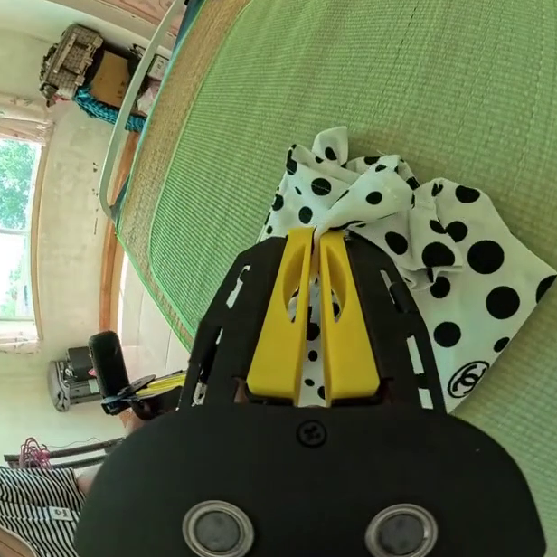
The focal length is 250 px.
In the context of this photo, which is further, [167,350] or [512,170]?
[167,350]

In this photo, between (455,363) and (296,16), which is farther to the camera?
(296,16)

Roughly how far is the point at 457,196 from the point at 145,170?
0.727m

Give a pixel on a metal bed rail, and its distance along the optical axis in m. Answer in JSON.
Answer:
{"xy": [130, 94], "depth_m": 0.580}

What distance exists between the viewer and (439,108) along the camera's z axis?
0.540ft

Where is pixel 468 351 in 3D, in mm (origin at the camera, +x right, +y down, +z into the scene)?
(142, 62, 157)

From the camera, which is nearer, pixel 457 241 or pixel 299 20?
pixel 457 241

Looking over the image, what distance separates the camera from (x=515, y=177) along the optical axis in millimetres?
132

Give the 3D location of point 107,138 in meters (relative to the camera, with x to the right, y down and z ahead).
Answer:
(-1.748, -1.269, 1.960)

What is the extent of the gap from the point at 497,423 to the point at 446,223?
18.5 cm

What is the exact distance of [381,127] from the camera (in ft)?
0.679

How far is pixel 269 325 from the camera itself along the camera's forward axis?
7.9cm

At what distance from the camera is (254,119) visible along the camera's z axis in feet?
1.077

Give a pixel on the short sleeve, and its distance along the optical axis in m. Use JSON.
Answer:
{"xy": [436, 250], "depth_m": 0.157}

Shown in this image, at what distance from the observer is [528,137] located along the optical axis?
117mm

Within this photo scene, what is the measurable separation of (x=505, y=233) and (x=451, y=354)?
0.332 ft

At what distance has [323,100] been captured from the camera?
0.248 meters

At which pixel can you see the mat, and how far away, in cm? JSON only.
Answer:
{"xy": [508, 68], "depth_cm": 11.0}

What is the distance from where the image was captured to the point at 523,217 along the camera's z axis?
13.4 centimetres

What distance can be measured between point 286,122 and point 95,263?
320.8 centimetres
